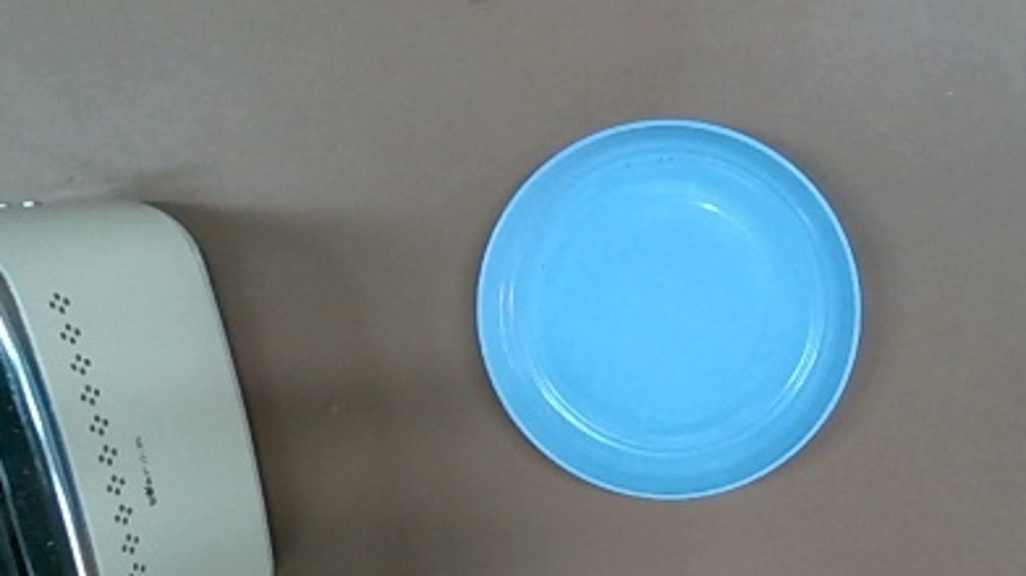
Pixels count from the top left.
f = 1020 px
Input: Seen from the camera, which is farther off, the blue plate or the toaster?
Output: blue plate
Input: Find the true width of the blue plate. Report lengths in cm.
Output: 19.8
